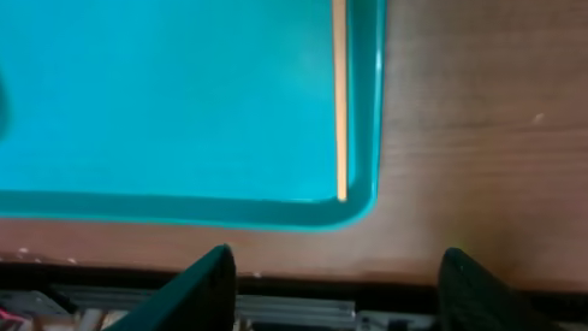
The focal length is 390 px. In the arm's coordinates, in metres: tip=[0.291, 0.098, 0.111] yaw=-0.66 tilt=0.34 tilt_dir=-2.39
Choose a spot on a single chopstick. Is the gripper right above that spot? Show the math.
Single chopstick: pixel (337, 54)
Spot straight below the gripper: (351, 28)
Gap right in the picture ≈ -0.006 m
Gap up in the picture ≈ -0.015 m
Picture right, in the arm's axes = (cos(yaw), sin(yaw)) = (cos(-0.66), sin(-0.66)) = (0.790, -0.613)
Picture up, in the arm's axes = (-sin(yaw), cos(yaw)) = (0.613, 0.790)
Move = gap right · picture right + gap up · picture up = -0.006 · (0.790, -0.613) + (-0.015) · (0.613, 0.790) = (-0.014, -0.008) m
New position = tip + move = (0.291, 0.098) + (-0.014, -0.008) = (0.277, 0.090) m
Length of the move = √((-0.014)² + (-0.008)²) = 0.016 m
Lined up (within 0.02 m)? 0.016 < 0.02, so yes
